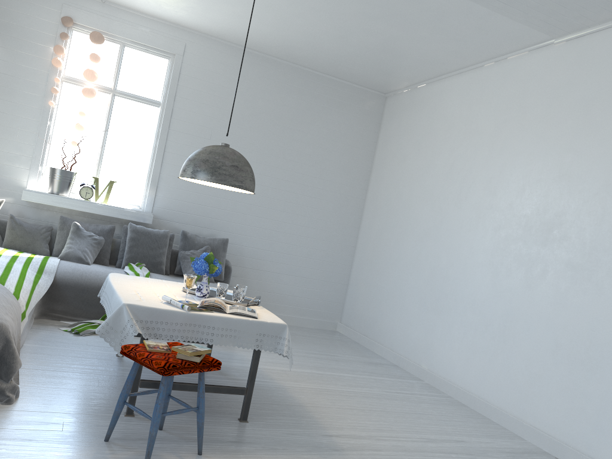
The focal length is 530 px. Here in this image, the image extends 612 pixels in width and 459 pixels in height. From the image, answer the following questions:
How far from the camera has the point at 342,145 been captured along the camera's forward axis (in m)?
7.89

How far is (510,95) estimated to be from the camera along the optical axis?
5561 millimetres

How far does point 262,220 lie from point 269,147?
40.3 inches

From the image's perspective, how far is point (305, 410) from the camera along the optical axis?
13.7 feet

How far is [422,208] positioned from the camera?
262 inches

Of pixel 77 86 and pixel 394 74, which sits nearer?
pixel 77 86

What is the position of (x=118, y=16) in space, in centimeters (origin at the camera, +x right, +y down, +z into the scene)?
(-234, -278, 661)

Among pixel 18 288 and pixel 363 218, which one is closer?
pixel 18 288

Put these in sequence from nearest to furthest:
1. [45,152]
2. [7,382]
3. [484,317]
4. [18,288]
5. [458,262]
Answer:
1. [7,382]
2. [18,288]
3. [484,317]
4. [458,262]
5. [45,152]

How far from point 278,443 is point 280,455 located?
0.17m

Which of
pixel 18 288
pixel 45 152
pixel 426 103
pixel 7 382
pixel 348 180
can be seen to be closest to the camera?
pixel 7 382

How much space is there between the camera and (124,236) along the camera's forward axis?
6.46 m

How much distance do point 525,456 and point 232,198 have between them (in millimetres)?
4776

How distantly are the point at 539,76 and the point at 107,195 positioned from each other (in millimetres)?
5113

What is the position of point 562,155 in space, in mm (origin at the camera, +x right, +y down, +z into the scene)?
(2322, -755, 4793)

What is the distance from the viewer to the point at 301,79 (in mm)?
7565

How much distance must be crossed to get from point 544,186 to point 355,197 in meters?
3.46

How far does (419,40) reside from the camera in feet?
19.0

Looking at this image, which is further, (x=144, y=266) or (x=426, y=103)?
(x=426, y=103)

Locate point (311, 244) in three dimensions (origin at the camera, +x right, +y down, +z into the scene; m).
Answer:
(0.08, 0.08, 7.85)

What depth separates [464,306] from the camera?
18.5 ft

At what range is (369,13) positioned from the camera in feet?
17.6

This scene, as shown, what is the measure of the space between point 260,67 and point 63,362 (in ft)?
15.7
